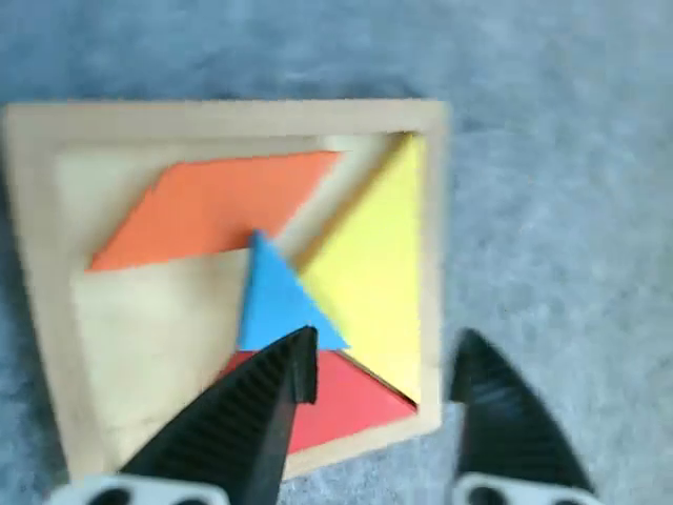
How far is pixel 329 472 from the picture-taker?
0.196 m

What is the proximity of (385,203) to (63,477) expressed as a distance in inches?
5.33

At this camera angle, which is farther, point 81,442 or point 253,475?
point 81,442

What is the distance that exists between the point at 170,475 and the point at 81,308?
0.234 feet

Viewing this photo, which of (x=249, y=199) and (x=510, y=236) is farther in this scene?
(x=510, y=236)

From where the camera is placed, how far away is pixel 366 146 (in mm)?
168

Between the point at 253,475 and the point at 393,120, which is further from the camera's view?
the point at 393,120

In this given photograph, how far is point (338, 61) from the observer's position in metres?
0.164

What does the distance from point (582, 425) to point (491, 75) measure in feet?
0.710

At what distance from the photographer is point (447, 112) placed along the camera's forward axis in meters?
0.191

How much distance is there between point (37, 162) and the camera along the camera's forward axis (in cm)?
11.9

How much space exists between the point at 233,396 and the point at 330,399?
0.287 feet

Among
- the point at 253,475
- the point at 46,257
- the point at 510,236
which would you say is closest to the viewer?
the point at 253,475

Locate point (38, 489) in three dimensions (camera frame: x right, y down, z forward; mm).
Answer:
(-87, 72, 141)

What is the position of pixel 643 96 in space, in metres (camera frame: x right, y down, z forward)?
(0.166, -0.080, 0.255)

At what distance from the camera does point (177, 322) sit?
147 mm

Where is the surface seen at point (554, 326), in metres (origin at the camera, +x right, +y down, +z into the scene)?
(0.119, 0.042, 0.256)

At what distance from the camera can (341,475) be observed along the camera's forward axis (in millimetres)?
200

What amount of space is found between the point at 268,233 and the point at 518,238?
13.2cm

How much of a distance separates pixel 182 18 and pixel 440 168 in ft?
0.339

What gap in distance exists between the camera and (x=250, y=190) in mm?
149

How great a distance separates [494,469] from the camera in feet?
0.264

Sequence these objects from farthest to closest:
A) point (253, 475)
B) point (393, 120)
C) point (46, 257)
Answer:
point (393, 120), point (46, 257), point (253, 475)
